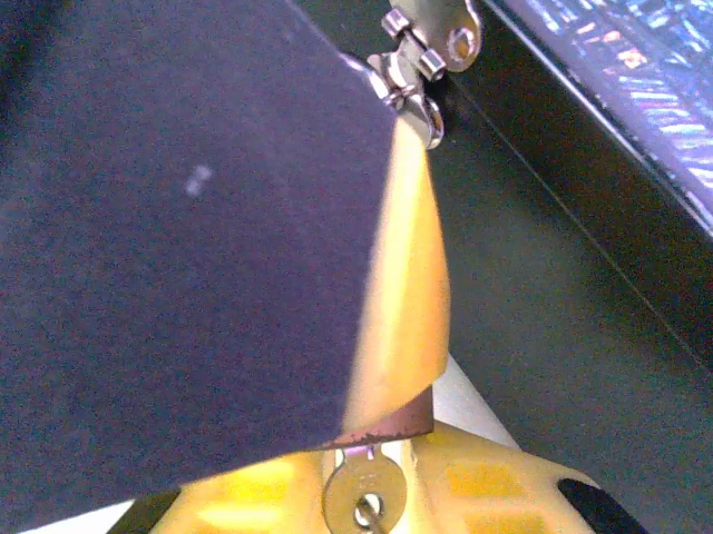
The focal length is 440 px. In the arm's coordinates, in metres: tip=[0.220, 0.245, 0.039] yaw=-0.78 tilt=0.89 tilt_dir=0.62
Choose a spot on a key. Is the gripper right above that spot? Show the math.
Key: pixel (363, 498)
Spot straight below the gripper: (367, 437)
Offset right in the image ≈ -0.006 m
Offset up in the image ≈ -0.011 m
Image right, in the arm's axes = (cos(yaw), sin(yaw)) = (cos(-0.78), sin(-0.78)) = (0.711, -0.703)
Image up, in the arm's axes = (-sin(yaw), cos(yaw)) = (0.703, 0.711)
Move = offset right × image right + offset up × image up = -0.006 × (0.711, -0.703) + (-0.011) × (0.703, 0.711) = (-0.012, -0.004) m
Target = tip + move = (0.220, 0.245) + (-0.012, -0.004) = (0.208, 0.241) m
Distance to move = √((-0.012)² + (-0.004)²) = 0.013 m
Lined up (within 0.02 m)? 0.013 < 0.02, so yes
